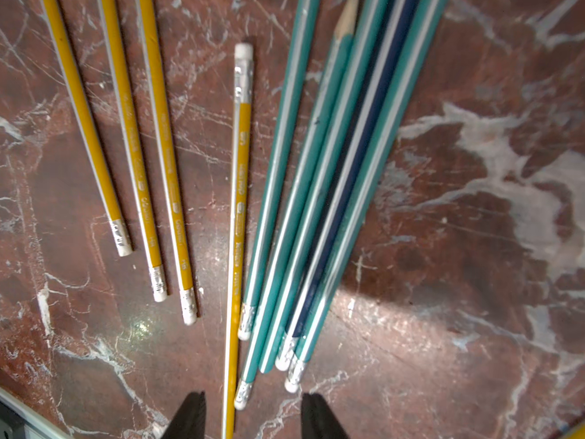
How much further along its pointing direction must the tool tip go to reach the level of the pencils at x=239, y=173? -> 61 mm.
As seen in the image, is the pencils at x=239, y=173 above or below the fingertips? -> Above.
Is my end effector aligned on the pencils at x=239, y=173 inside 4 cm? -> No.
